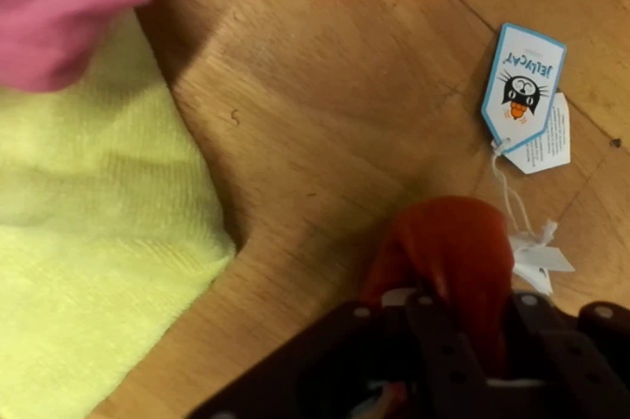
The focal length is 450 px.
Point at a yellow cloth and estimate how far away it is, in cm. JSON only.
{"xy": [102, 274], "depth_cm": 16.7}
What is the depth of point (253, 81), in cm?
17.3
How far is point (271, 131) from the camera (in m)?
0.179
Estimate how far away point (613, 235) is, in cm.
22.5
